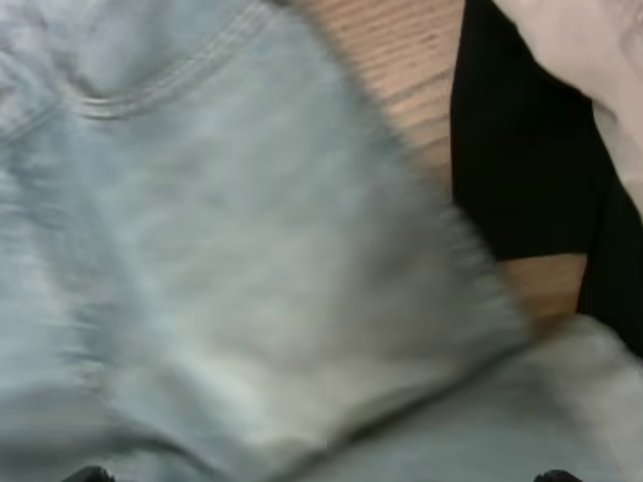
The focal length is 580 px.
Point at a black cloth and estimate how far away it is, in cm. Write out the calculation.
Position in the image: (541, 195)
Opposite edges: (495, 256), (628, 198)
Size in pixels = √((628 − 495)² + (256 − 198)²) = 145 px
Actual size ≈ 5.9 cm
Distance from the camera = focal length × actual size / size in pixels = 580 × 5.9 / 145 = 23.6 cm
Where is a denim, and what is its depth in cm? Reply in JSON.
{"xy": [124, 265], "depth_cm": 30.1}
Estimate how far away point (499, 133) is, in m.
0.245
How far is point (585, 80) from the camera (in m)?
0.208
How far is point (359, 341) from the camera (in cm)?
28.5
